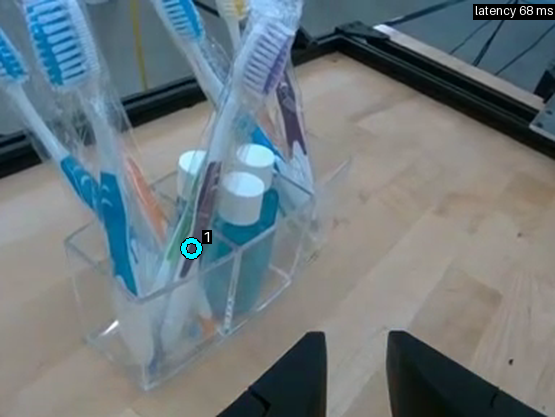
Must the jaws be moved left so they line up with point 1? yes
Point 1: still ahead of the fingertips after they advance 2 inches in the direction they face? yes
